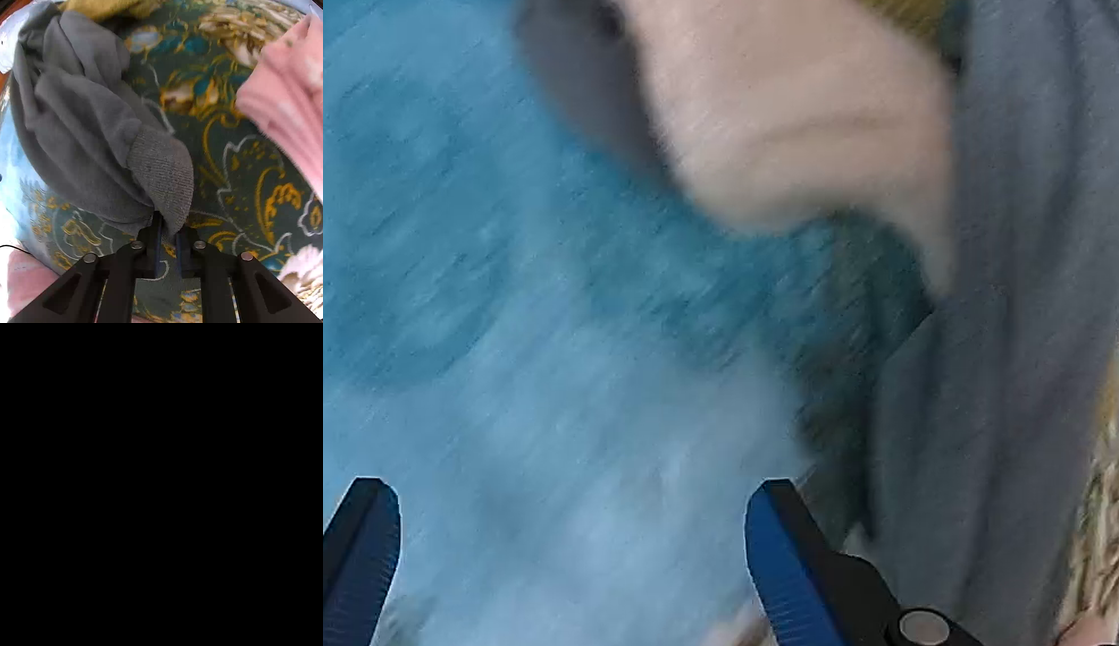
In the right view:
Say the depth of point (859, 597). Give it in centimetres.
8.7 centimetres
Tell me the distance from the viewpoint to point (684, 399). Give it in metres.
0.249 metres
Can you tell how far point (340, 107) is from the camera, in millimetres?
173 millimetres
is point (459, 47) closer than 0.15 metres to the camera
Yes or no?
No
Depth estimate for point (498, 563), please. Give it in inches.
7.6 inches
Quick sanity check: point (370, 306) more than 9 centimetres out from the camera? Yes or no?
Yes
